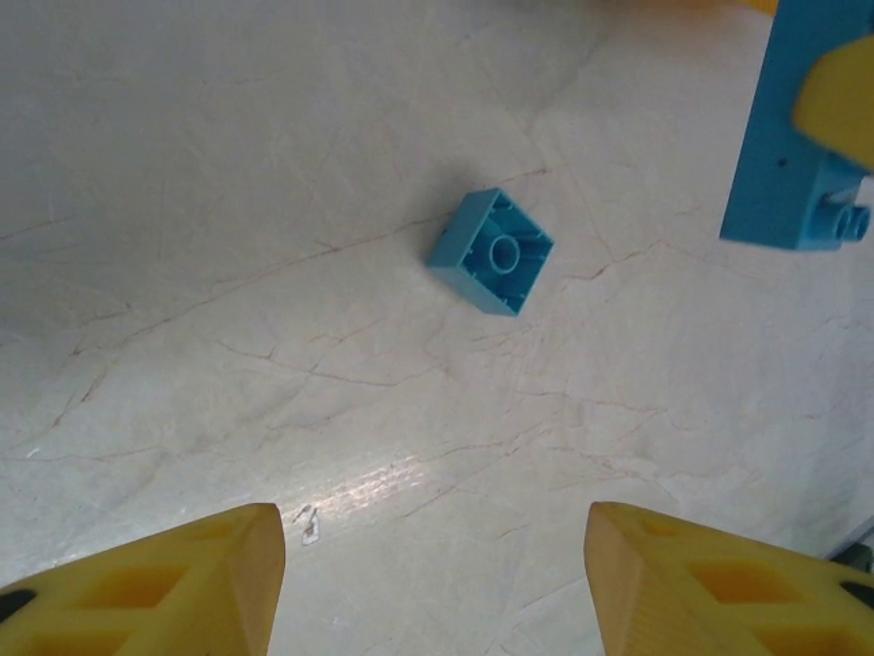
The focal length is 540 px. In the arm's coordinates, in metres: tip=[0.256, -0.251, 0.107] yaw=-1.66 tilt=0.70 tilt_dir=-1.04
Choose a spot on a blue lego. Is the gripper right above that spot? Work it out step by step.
Blue lego: at (489, 253)
Where the gripper would land: (270, 428)
Offset right in the image ≈ 0.066 m
Offset up in the image ≈ 0.054 m
Image right, in the arm's axes = (cos(yaw), sin(yaw)) = (cos(-1.66), sin(-1.66)) = (-0.089, -0.996)
Image up, in the arm's axes = (-sin(yaw), cos(yaw)) = (0.996, -0.089)
Move = offset right · image right + offset up · image up = 0.066 · (-0.089, -0.996) + 0.054 · (0.996, -0.089) = (0.048, -0.071) m
Target = tip + move = (0.256, -0.251) + (0.048, -0.071) = (0.304, -0.322) m
Distance to move = √(0.048² + (-0.071)²) = 0.086 m
Lined up (within 0.02 m)? 0.086 ≥ 0.02, so no
